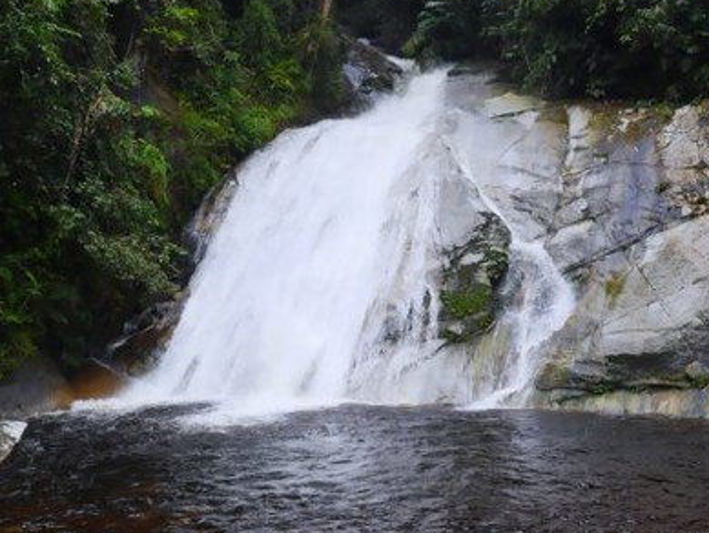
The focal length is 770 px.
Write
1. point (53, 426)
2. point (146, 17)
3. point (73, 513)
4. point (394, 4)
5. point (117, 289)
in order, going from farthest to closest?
point (394, 4), point (146, 17), point (117, 289), point (53, 426), point (73, 513)

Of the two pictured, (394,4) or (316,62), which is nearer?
(316,62)

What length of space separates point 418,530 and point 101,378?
9047 millimetres

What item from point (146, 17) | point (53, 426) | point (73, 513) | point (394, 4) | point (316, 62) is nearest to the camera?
point (73, 513)

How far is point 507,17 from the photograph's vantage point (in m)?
23.1

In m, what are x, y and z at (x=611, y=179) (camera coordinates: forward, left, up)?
(15.05, -5.06, 1.70)

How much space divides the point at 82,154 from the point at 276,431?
584 cm

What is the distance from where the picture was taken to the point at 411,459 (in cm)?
873

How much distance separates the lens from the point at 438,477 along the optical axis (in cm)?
791

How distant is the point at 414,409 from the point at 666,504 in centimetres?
568

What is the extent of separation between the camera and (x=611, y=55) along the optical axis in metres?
18.0

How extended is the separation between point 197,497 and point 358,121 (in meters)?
16.4

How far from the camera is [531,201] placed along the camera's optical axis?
15686mm

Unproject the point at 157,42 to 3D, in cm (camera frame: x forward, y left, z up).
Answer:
(1820, 461, 523)

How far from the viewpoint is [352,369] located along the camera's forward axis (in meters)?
13.9

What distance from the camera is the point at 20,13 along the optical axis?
10188 millimetres

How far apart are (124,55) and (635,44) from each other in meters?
11.3

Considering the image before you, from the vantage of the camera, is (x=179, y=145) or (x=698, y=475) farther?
(x=179, y=145)

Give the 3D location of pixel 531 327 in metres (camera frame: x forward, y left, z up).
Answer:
(13.25, -3.06, -1.06)

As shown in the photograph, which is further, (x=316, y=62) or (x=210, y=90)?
(x=316, y=62)

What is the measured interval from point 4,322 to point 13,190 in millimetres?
2010

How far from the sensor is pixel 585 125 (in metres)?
17.2

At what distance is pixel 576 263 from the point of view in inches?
543
